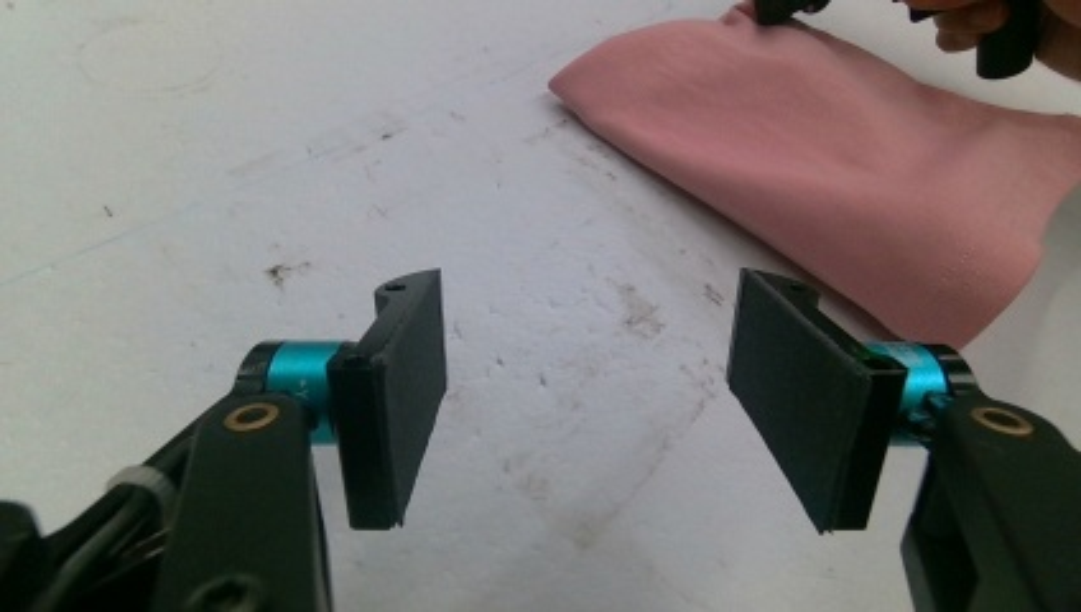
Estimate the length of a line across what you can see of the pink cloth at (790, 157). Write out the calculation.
Actual size ≈ 18.7 cm
Opposite edges: (557, 75), (1040, 245)
Size in the image = √((1040 - 557)² + (245 - 75)²) = 512 px
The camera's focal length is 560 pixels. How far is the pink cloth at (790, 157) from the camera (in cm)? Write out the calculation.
Depth = focal length · actual size / size in the image = 560 · 18.7 / 512 = 20.5 cm
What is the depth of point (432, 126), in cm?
22.7
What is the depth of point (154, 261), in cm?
16.5
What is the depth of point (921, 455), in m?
0.17
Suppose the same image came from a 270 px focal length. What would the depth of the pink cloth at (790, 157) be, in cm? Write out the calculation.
Depth = focal length · actual size / size in the image = 270 · 18.7 / 512 = 9.9 cm
